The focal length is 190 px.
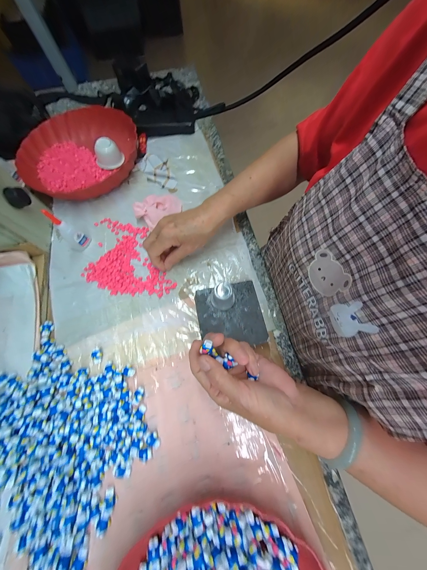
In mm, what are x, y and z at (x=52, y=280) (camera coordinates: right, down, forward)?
(-288, -7, 346)

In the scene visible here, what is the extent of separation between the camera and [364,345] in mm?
176

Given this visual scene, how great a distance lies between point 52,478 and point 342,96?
1.884 feet

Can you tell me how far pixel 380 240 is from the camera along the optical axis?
0.167m

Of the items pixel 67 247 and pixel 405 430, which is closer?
pixel 405 430

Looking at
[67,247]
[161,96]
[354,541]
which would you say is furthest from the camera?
[161,96]

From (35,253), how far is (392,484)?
576mm

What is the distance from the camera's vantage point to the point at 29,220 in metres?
0.342

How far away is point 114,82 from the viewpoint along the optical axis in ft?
1.962

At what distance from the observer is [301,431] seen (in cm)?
19.4

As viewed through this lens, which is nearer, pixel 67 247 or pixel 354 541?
pixel 354 541

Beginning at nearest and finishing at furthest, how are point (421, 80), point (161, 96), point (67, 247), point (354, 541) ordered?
point (421, 80) < point (354, 541) < point (67, 247) < point (161, 96)

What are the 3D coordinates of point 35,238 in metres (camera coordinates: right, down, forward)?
(-0.317, -0.083, 0.345)

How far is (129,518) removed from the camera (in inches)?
9.26

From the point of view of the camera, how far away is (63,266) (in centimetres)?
35.6

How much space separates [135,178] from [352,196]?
0.418 metres

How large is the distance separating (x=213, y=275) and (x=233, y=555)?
32.7 centimetres

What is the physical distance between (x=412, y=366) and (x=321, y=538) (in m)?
0.245

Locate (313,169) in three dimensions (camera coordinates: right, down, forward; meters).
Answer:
(0.157, -0.181, 0.304)

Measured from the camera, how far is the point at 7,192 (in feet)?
1.008

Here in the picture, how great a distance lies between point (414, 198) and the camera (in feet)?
0.482

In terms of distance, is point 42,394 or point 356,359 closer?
point 356,359

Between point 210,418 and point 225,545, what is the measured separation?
0.110 m
